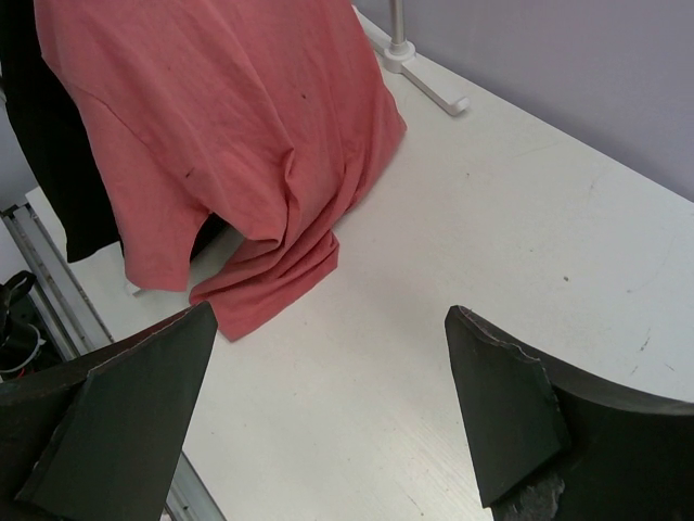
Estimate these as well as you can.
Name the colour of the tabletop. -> White
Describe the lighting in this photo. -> Soft, even indoor light
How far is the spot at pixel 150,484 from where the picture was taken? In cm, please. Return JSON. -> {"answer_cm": 10.3}
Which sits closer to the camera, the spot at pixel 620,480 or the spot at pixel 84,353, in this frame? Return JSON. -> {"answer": "spot at pixel 620,480"}
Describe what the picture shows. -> A pinkish-red shirt and a black garment hang over a white tabletop beside the base of a white stand, with two dark gripper fingers in the foreground.
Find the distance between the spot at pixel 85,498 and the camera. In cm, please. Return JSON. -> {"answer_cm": 7.8}
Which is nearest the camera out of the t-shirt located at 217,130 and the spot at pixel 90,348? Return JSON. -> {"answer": "t-shirt located at 217,130"}
